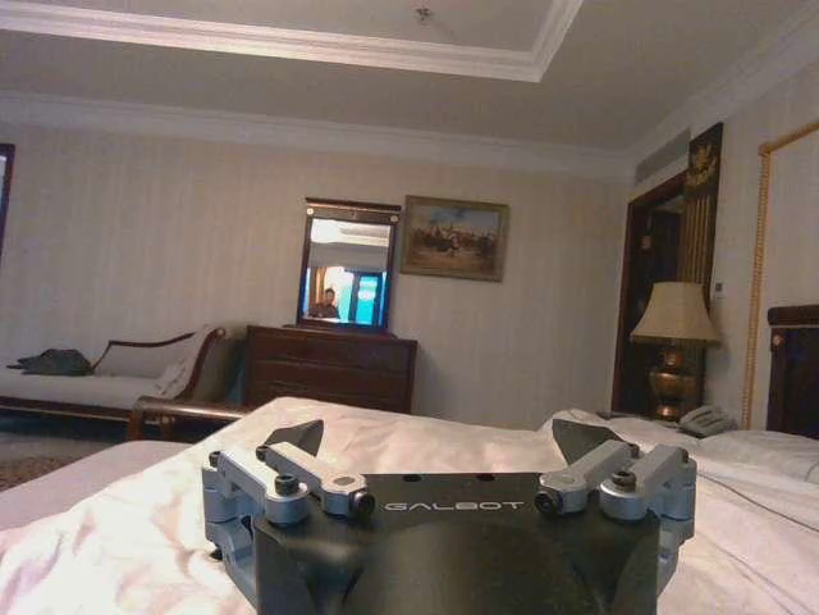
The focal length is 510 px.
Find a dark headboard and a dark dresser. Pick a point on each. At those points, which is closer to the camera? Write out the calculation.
Dark headboard: at (795, 323), depth ≈ 201.9 cm
Dark dresser: at (365, 370), depth ≈ 336.3 cm
Comparison: 201.9 < 336.3
Closer to the camera: dark headboard
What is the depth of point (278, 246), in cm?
388.5
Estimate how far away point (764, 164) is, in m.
2.377
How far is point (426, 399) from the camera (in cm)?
385.6
